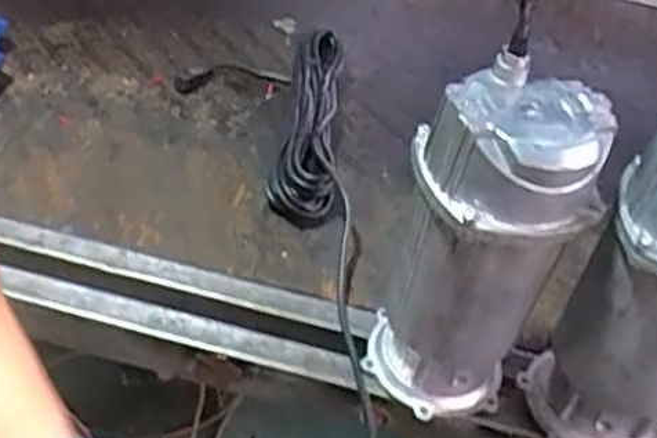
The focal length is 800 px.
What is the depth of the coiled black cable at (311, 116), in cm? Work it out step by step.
Opposite edges: (311, 31), (302, 227)
True size ~ 24.6 cm
Size in pixels = sqrt((311 - 302)**2 + (227 - 31)**2) = 196 px
Depth = focal length * true size / size in pixels = 800 * 24.6 / 196 = 100.4 cm
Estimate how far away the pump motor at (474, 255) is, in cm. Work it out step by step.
Opposite edges: (574, 80), (395, 399)
True size ~ 30.0 cm
Size in pixels = sqrt((574 - 395)**2 + (399 - 80)**2) = 366 px
Depth = focal length * true size / size in pixels = 800 * 30.0 / 366 = 65.6 cm
